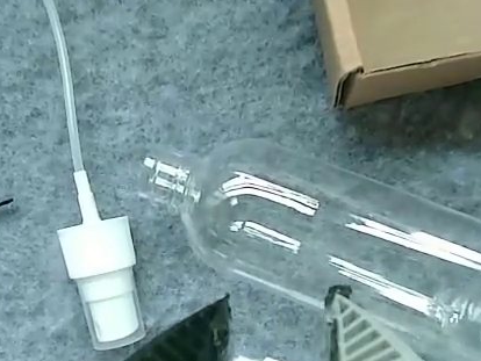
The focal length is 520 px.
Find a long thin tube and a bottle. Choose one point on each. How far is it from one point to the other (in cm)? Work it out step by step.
Long thin tube: at (67, 91), depth ≈ 17.6 cm
Bottle: at (289, 222), depth ≈ 17.4 cm
Offset in the image plane ≈ 8.6 cm
Depth offset = 17.6 - 17.4 = 0.2 cm
Distance = √(offset in the image plane² + depth offset²) = √(8.6² + 0.2²) = 8.6 cm
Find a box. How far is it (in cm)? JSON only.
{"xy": [406, 27], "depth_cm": 16.4}
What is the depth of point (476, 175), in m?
0.166
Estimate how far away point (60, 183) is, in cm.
18.3
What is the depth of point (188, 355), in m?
0.112
